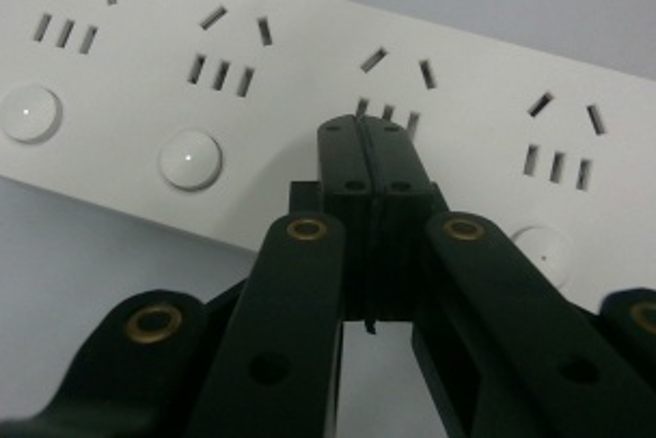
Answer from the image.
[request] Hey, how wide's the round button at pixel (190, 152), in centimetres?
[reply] 1.5 centimetres
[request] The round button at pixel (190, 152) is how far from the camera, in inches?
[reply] 4.4 inches
